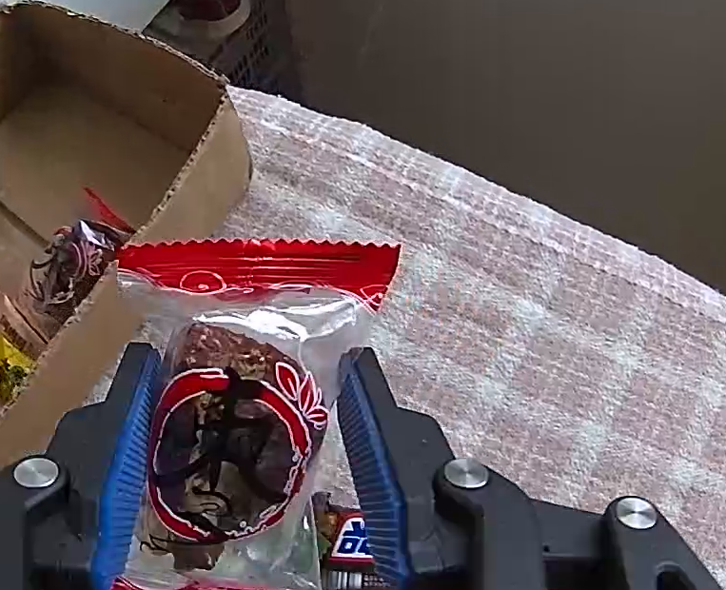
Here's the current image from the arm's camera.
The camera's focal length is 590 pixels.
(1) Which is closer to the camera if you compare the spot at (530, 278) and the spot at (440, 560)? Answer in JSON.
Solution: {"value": "spot at (440, 560)"}
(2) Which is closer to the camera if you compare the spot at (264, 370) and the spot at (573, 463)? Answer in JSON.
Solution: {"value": "spot at (264, 370)"}
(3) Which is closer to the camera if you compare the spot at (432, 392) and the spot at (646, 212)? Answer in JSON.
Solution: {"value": "spot at (432, 392)"}
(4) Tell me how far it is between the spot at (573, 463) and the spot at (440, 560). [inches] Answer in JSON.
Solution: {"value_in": 6.8}
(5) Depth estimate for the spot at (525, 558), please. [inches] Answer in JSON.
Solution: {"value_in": 2.7}
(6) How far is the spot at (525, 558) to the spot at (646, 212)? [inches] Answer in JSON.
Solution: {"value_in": 31.2}
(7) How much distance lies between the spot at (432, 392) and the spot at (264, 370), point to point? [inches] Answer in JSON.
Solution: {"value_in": 5.7}
